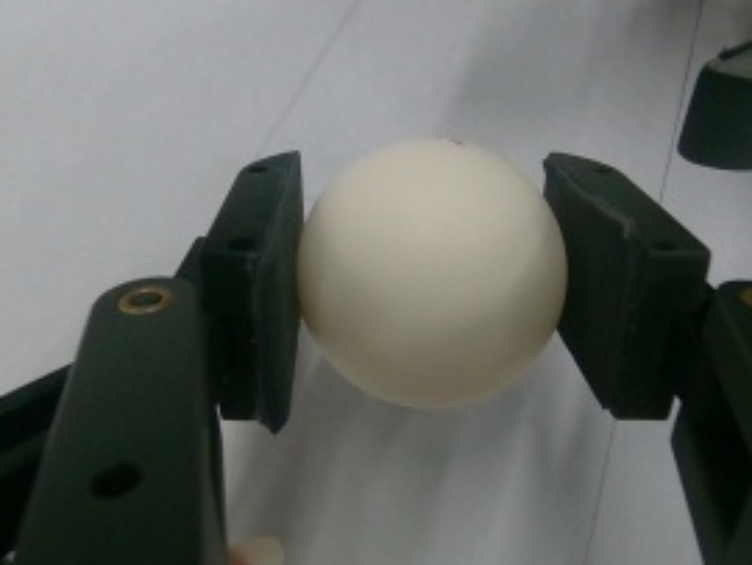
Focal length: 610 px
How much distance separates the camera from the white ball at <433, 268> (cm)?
Approximately 6.9 cm
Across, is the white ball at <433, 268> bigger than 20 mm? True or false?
True
